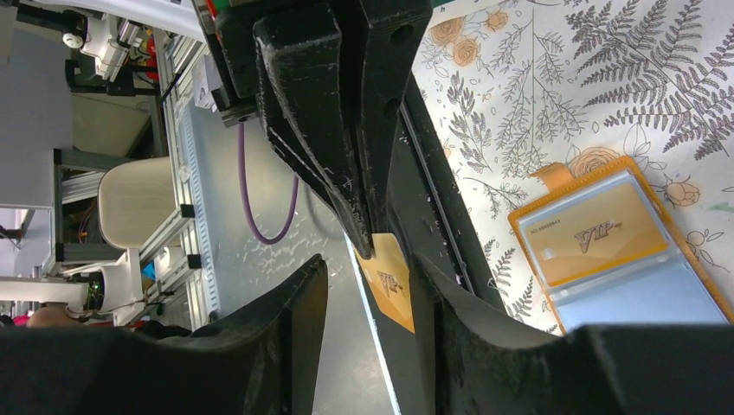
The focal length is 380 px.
**Question:** am i left of the card holder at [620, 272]
a. Yes
b. No
**Answer:** a. Yes

**Question:** Going 3.3 inches along the direction the fingers point: short of the card holder still?
a. No
b. Yes
**Answer:** a. No

